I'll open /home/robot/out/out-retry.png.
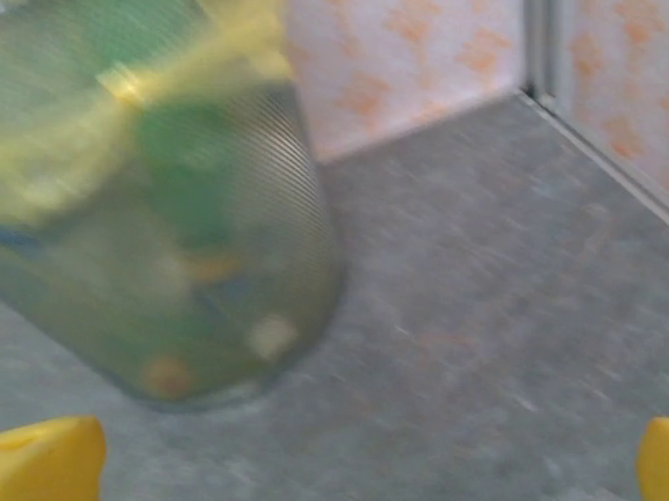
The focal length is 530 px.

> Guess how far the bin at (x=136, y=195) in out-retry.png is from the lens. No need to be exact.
234 millimetres
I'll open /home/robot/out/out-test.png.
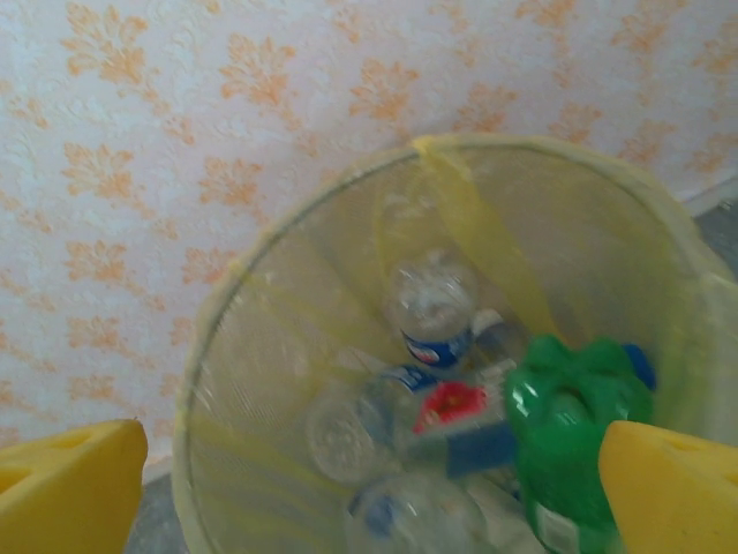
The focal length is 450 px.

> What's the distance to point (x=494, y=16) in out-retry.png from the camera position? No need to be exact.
554 millimetres
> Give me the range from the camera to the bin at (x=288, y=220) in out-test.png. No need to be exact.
303 millimetres
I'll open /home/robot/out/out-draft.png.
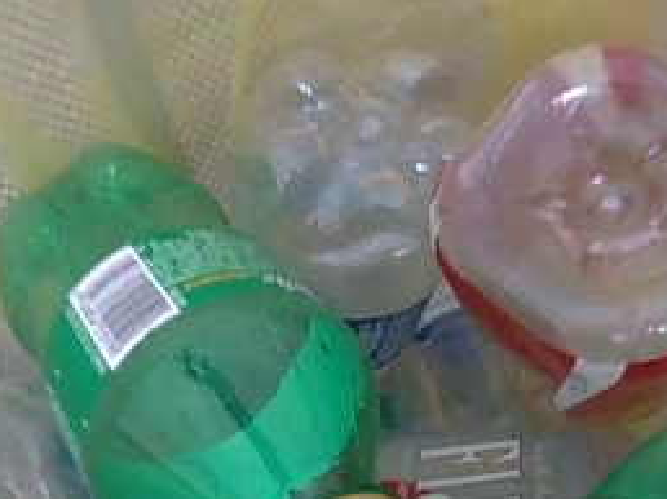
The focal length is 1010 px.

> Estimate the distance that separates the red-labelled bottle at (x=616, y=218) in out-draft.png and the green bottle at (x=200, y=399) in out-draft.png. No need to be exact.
82 millimetres
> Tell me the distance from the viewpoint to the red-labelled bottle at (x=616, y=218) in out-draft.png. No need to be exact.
186 millimetres
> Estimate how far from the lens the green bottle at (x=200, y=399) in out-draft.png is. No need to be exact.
177 millimetres
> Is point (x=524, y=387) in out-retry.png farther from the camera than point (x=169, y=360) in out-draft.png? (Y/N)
Y
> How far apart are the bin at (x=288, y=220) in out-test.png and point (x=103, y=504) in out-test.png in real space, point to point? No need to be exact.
237 millimetres
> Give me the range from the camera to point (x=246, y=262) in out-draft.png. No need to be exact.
203 millimetres
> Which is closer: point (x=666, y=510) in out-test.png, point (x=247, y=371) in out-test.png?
point (x=666, y=510) in out-test.png
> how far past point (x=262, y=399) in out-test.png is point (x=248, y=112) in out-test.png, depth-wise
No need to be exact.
44 millimetres
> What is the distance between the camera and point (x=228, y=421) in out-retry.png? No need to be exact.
373 millimetres
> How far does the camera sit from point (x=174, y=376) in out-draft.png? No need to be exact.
180 millimetres
